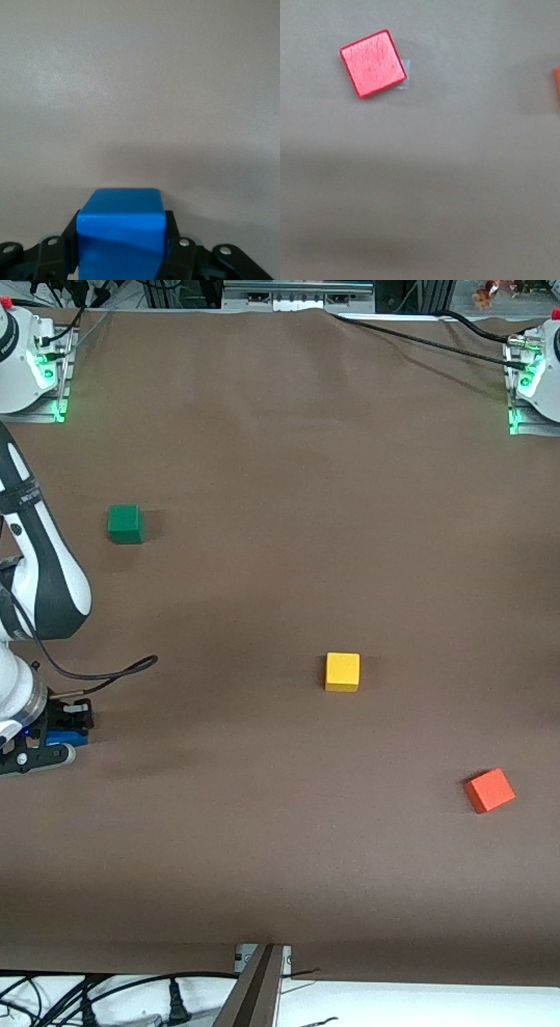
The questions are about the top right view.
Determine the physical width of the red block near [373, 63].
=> 4.8 cm.
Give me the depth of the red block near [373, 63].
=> 39.5 cm.
